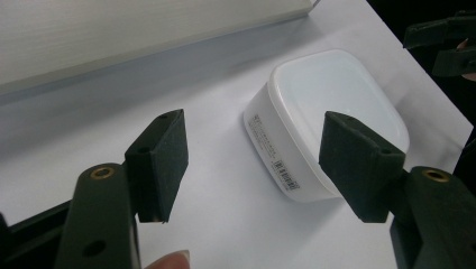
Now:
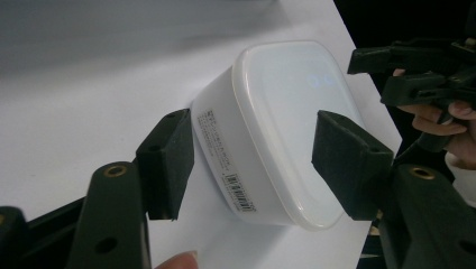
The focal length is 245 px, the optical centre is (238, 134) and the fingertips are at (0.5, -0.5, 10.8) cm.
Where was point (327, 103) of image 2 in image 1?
[356, 101]
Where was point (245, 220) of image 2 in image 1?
[294, 197]
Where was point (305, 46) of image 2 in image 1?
[330, 55]
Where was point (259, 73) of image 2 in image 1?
[288, 82]
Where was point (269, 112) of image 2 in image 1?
[299, 110]
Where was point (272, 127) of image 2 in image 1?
[302, 120]
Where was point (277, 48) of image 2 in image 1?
[302, 61]
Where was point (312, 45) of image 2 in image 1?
[337, 53]
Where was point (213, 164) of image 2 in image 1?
[263, 155]
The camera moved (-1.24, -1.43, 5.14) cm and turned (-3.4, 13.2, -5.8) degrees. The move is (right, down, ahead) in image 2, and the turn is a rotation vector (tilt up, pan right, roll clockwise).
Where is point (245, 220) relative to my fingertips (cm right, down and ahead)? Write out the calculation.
Match in image 1: (294, 197)
Lens distortion: small
Corrected for the turn = (294, 197) rotated by (3.4, -13.2, 5.8) degrees = (231, 183)
Parallax in y = 183 - 220 = -37 px
Pixels from centre = 183 - 134 = 49 px
Depth = (focal length * move down - pixels from centre * move ahead) / parallax = (245 * (-1.43) - 49 * 5.14) / (-37) = (-350.35 - 251.86) / (-37) = -602.21 / (-37) = 16.3 cm
Right of the camera = (x - centre x) * depth / focal length = (245 - 238) * 16.3 / 245 = 0.5 cm
Down from the camera = (y - centre y) * depth / focal length = (220 - 134) * 16.3 / 245 = 5.7 cm
From the fingertips = (right, down, depth) - fingertips = (0.5, 5.7, 16.3) - (0.5, -0.5, 10.8) = (0.0, 6.2, 5.5) cm
Between the fingers? no
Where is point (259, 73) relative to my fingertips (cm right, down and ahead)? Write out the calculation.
Match in image 1: (288, 82)
Lens distortion: small
Corrected for the turn = (288, 82) rotated by (3.4, -13.2, 5.8) degrees = (237, 70)
Parallax in x = 237 - 259 = -22 px
Pixels from centre = 237 - 238 = -1 px
Depth = (focal length * move right - pixels from centre * move ahead) / parallax = (245 * (-1.24) - (-1) * 5.14) / (-22) = (-303.8 - (-5.14)) / (-22) = -298.66 / (-22) = 13.6 cm
Right of the camera = (x - centre x) * depth / focal length = (259 - 238) * 13.6 / 245 = 1.2 cm
Down from the camera = (y - centre y) * depth / focal length = (73 - 134) * 13.6 / 245 = -3.4 cm
From the fingertips = (right, down, depth) - fingertips = (1.2, -3.4, 13.6) - (0.5, -0.5, 10.8) = (0.7, -2.9, 2.8) cm
Between the fingers? no
